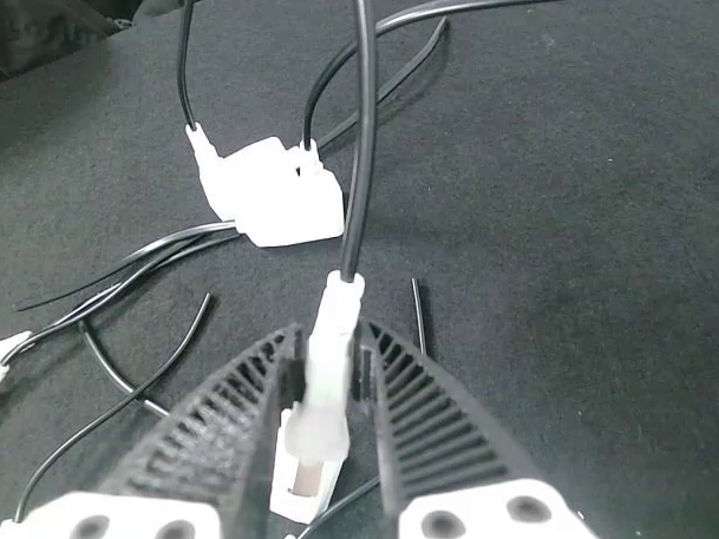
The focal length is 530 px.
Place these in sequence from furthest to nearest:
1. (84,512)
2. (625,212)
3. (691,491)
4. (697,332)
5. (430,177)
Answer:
(430,177) > (625,212) > (697,332) > (691,491) > (84,512)

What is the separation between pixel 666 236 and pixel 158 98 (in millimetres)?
311

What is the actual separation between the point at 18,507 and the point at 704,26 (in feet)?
1.340

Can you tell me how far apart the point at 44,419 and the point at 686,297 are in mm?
301

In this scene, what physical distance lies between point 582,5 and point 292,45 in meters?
0.174

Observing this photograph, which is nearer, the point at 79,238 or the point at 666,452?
the point at 666,452

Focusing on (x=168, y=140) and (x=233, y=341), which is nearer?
(x=233, y=341)

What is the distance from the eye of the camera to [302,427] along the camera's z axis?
0.427ft

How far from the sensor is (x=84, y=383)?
27.3 cm

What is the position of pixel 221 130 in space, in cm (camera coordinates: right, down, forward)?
(-8.5, -8.6, 32.9)

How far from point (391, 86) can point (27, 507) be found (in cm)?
27.9

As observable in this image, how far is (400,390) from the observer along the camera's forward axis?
4.22 inches

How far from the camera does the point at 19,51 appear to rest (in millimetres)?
398

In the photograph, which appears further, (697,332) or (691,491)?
(697,332)

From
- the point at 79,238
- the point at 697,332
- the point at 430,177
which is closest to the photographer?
the point at 697,332

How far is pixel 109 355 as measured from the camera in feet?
0.906

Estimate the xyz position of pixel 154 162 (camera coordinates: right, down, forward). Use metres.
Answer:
(-0.128, -0.067, 0.332)

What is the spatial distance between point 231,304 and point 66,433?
10.1 cm

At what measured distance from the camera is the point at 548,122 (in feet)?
0.887

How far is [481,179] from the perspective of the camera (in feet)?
0.872

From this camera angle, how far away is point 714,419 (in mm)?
196

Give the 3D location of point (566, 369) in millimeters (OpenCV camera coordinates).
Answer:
(82, 40, 217)

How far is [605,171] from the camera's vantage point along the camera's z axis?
0.821 feet
